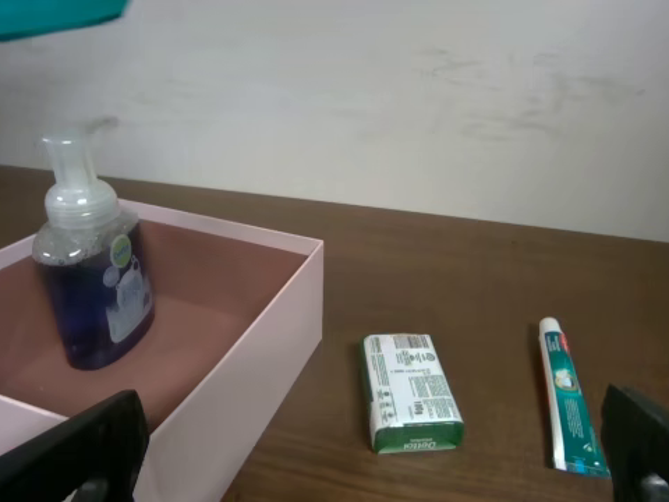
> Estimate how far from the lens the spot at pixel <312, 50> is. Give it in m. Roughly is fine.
Around 0.56 m.
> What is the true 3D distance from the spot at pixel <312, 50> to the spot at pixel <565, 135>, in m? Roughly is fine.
Around 0.33 m.
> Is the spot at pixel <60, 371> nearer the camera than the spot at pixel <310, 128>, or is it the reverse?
The spot at pixel <60, 371>.
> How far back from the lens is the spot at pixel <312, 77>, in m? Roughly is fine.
Around 0.57 m.
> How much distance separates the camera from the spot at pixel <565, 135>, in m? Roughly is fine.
Around 0.54 m.
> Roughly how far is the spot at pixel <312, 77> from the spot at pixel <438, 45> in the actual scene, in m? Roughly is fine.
Around 0.16 m.
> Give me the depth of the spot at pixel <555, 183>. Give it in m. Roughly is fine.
Around 0.57 m.
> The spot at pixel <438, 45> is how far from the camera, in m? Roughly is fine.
Around 0.52 m.
